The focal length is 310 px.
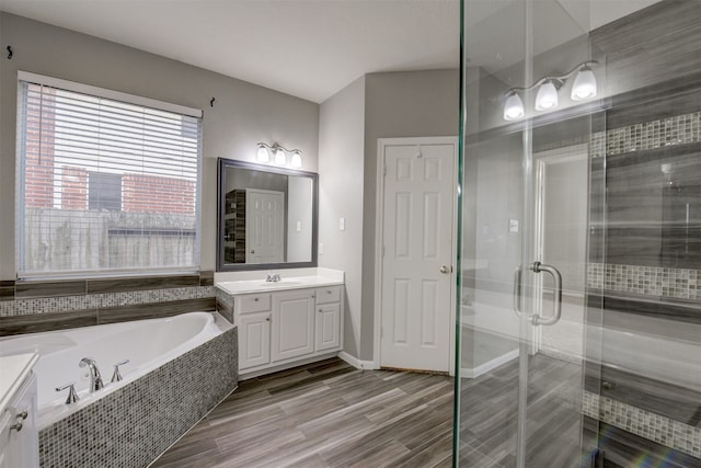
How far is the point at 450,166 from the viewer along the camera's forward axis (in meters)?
2.73

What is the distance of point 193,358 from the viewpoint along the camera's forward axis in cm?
199

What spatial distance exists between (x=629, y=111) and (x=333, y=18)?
181 centimetres

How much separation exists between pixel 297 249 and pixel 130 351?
1651 millimetres

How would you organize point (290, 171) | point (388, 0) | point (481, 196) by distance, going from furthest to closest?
point (290, 171) → point (388, 0) → point (481, 196)

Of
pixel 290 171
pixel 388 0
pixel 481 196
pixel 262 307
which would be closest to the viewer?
pixel 481 196

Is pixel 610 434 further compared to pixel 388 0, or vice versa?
pixel 388 0

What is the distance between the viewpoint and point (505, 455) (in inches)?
48.5

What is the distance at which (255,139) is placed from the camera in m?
3.12

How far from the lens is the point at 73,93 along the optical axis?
7.57ft

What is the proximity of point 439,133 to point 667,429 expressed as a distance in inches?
91.2

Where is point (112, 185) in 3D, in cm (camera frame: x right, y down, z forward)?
(-188, -38, 245)

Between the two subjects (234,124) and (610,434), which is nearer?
(610,434)

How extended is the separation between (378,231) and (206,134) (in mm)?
1816

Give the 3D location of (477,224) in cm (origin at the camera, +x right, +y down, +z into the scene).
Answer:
(46, -4, 113)

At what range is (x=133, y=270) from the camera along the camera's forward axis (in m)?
2.53

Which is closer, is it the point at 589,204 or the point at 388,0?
the point at 589,204

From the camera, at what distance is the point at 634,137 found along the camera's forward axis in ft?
4.38

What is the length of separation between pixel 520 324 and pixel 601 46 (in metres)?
1.32

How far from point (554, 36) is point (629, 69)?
1.19 ft

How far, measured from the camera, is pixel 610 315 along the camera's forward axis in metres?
1.40

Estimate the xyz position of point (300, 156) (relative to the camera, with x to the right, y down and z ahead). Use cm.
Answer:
(-54, -85, 339)

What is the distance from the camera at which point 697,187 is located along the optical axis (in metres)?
1.17
